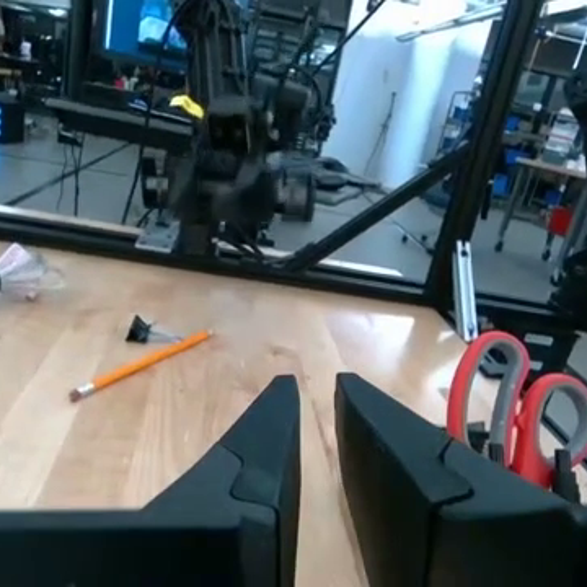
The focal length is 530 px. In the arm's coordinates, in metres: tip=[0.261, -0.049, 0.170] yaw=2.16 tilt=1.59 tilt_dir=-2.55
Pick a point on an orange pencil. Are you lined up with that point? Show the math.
Orange pencil: at (196, 339)
Going straight down, the gripper lands: below the picture
Gap right in the picture ≈ -0.048 m
Gap up in the picture ≈ 0.393 m
Picture right, in the arm's axes = (cos(yaw), sin(yaw)) = (cos(2.16), sin(2.16)) = (-0.556, 0.831)
Picture up, in the arm's axes = (-sin(yaw), cos(yaw)) = (-0.831, -0.556)
Move = gap right × picture right + gap up × picture up = -0.048 × (-0.556, 0.831) + 0.393 × (-0.831, -0.556) = (-0.300, -0.258) m
Goal = tip + move = (0.261, -0.049) + (-0.300, -0.258) = (-0.039, -0.307) m
Distance to move = √((-0.300)² + (-0.258)²) = 0.396 m
Lined up (within 0.02 m)? 0.396 ≥ 0.02, so no
